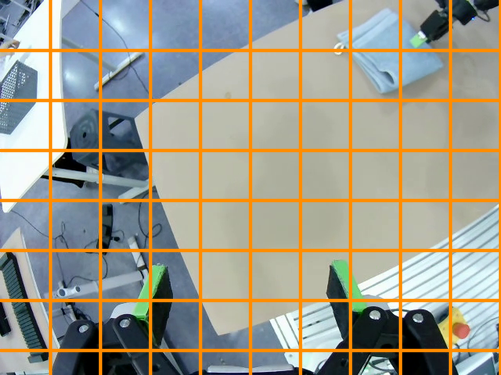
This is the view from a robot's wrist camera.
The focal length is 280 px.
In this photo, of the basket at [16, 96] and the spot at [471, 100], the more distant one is the basket at [16, 96].
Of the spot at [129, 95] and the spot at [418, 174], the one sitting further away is the spot at [129, 95].
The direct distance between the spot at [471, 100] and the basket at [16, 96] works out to 1.53 m.
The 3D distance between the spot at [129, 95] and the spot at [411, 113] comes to 1.91 m.
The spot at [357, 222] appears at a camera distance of 0.53 m.
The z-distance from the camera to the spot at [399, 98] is 0.52 m.
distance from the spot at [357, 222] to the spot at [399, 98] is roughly 0.28 m
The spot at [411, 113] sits 0.51 m from the camera.
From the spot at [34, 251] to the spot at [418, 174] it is 2.97 m.
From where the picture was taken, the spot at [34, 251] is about 2.13 m away.
